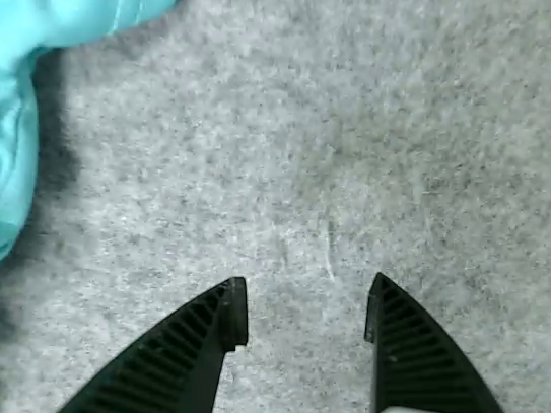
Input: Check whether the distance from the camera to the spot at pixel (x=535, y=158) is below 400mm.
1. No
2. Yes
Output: 2
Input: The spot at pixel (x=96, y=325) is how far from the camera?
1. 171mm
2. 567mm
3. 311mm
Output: 1
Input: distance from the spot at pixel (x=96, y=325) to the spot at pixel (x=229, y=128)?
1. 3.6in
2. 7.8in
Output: 1
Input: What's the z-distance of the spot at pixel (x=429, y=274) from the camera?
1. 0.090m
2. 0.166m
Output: 2
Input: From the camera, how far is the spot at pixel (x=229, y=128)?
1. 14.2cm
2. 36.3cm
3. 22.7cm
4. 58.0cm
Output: 1
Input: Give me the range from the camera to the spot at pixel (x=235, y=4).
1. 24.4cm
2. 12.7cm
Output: 2
